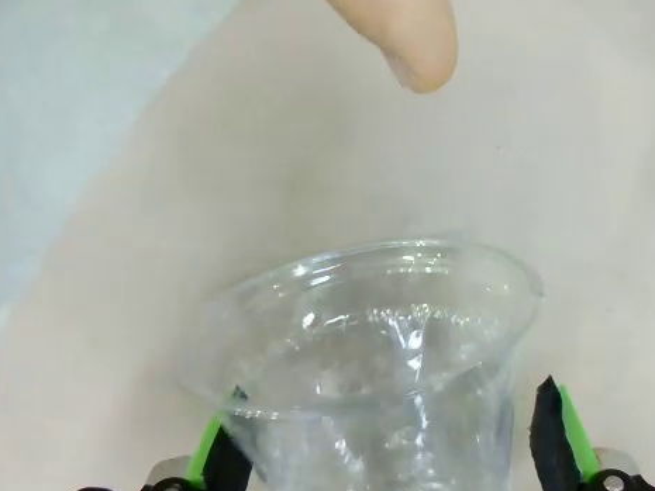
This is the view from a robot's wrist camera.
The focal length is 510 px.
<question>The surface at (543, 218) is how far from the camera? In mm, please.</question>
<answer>162mm</answer>
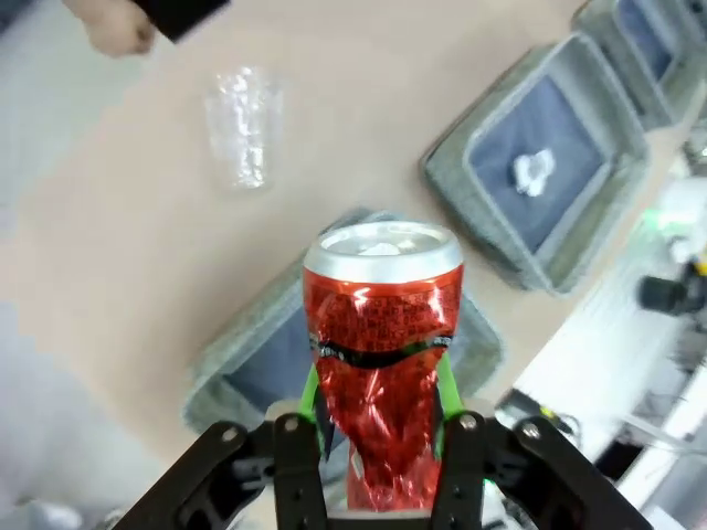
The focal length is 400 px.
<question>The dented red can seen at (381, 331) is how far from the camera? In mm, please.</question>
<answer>114mm</answer>
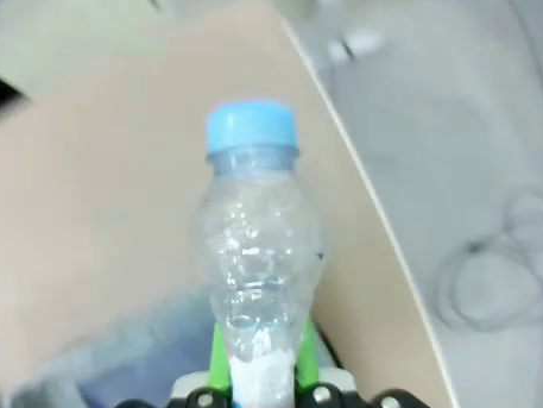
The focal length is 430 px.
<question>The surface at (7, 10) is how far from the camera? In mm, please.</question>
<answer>1404mm</answer>
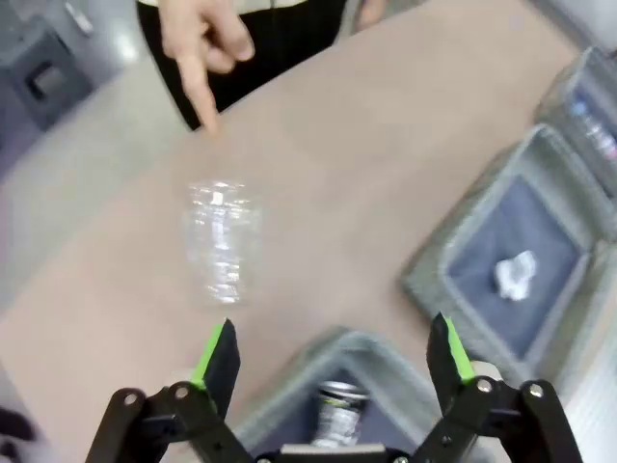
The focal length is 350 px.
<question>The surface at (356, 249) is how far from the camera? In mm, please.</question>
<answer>381mm</answer>
